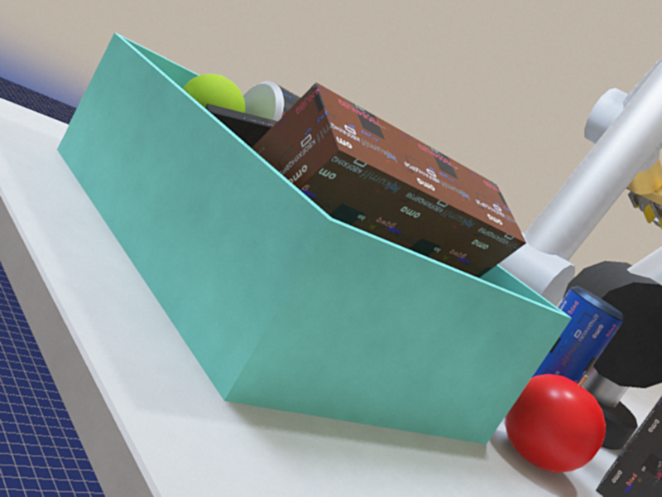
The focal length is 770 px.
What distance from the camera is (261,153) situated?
518 millimetres

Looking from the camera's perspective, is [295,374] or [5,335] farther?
[5,335]

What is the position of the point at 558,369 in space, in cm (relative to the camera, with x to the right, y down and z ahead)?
(20.0, 10.6, 67.5)

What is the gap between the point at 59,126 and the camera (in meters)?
0.791

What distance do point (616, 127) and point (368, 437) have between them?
665mm

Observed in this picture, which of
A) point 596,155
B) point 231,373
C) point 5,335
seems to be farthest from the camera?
point 5,335

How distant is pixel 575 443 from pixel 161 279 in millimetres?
333

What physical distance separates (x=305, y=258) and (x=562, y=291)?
0.656 m

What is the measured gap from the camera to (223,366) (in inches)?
17.47

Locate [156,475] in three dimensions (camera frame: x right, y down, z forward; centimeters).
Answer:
(-7.6, 9.9, 33.8)

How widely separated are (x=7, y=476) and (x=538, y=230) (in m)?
1.248

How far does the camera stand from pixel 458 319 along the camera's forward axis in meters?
0.511

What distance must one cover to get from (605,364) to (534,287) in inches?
7.37

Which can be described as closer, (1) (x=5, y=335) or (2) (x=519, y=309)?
(2) (x=519, y=309)

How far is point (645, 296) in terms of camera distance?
759 mm

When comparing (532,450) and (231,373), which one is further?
(532,450)

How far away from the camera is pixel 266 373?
17.41 inches

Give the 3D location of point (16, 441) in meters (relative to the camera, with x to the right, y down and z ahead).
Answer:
(-0.712, 0.435, 1.741)

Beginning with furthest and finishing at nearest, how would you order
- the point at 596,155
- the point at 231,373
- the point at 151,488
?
1. the point at 596,155
2. the point at 231,373
3. the point at 151,488

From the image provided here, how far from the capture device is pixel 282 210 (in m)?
0.443

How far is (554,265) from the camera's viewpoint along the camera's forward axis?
95.0 cm

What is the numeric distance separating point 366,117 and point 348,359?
0.540 ft

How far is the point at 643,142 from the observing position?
97.6cm
